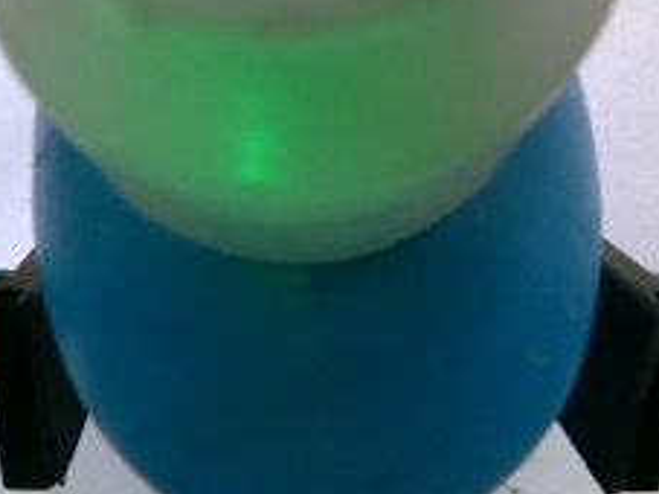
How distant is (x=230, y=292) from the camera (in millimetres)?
67

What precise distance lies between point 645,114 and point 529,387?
7.69 inches

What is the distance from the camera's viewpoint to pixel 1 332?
0.256 ft

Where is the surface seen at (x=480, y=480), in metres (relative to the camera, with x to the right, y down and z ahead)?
(0.017, 0.027, 0.075)

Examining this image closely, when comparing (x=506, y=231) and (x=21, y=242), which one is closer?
(x=506, y=231)

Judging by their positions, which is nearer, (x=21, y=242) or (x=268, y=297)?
(x=268, y=297)

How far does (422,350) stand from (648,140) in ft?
0.651

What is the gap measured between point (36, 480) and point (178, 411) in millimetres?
33

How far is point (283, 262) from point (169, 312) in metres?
0.014

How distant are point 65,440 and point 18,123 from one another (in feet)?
0.595

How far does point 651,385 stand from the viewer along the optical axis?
0.087 meters

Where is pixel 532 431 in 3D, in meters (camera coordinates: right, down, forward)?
(0.023, 0.021, 0.076)

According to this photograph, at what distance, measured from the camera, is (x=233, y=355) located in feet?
0.222

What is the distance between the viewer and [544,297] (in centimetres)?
7.5

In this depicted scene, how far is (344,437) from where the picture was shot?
0.070m

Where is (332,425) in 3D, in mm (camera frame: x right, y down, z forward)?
(0, 19, 70)

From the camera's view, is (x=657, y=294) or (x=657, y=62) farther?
(x=657, y=62)

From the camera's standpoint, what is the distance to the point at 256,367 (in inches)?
2.67

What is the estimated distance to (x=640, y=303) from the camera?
8.6cm

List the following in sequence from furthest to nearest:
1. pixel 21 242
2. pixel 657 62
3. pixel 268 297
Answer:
pixel 657 62, pixel 21 242, pixel 268 297

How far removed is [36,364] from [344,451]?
0.042 metres

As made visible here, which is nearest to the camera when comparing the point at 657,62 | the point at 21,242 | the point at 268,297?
the point at 268,297

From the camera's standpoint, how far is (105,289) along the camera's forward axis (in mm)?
68
